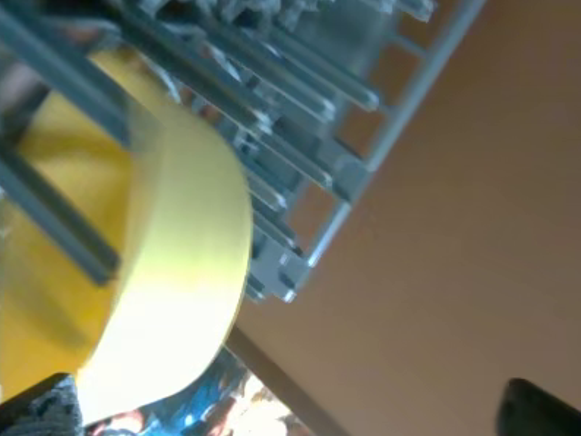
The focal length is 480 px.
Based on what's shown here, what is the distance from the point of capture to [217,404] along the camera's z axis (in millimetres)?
2231

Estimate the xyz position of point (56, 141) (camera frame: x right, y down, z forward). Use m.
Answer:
(-0.093, -0.030, 0.187)

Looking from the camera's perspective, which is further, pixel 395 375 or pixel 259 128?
pixel 395 375

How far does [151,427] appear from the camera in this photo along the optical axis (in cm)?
210.1

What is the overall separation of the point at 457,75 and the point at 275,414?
6.868 feet

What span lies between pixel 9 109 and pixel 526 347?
460mm

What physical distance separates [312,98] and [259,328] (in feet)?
1.461

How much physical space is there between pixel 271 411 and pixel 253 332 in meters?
1.781

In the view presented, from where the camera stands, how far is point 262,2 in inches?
9.82

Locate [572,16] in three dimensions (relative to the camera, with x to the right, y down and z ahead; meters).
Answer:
(0.221, -0.158, 0.376)

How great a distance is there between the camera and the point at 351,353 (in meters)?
0.554

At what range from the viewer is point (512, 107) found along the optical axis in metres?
0.410

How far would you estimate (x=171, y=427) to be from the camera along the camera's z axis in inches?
83.43

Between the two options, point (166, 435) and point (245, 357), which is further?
point (166, 435)

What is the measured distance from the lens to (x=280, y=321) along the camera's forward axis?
1.962 feet

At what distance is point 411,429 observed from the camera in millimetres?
534

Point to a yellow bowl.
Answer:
(170, 259)

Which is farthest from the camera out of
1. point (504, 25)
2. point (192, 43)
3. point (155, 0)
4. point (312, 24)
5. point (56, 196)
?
point (504, 25)
